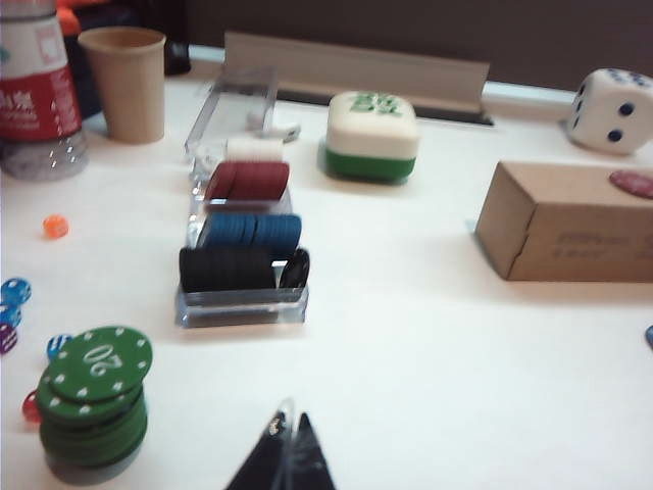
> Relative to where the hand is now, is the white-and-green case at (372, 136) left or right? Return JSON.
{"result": "right"}
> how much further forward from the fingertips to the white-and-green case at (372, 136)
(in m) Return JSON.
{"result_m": 0.344}
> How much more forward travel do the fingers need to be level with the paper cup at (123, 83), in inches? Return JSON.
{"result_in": 14.5}
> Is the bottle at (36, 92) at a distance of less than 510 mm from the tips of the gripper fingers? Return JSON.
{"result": true}
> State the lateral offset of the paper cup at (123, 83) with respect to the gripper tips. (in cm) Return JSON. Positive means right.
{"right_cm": -18.3}
